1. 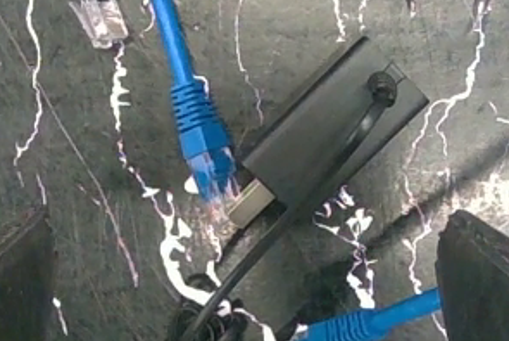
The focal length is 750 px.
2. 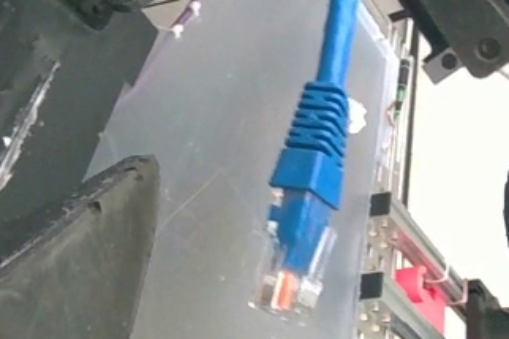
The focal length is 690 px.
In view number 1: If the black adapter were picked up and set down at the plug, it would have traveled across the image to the left.
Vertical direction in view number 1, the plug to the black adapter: down.
